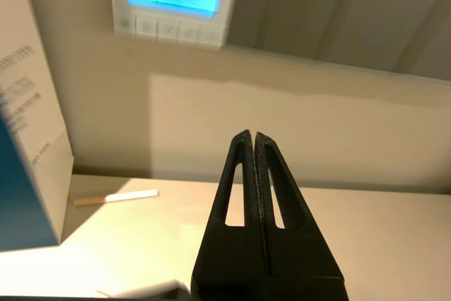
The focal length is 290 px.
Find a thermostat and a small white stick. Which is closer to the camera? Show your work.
Thermostat: at (174, 8), depth ≈ 21.8 cm
Small white stick: at (124, 197), depth ≈ 31.7 cm
Compare the depths: 21.8 < 31.7
Closer: thermostat
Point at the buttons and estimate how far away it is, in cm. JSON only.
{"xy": [168, 30], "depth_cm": 22.9}
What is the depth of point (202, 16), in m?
0.224
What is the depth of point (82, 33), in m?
0.241
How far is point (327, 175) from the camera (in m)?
0.424
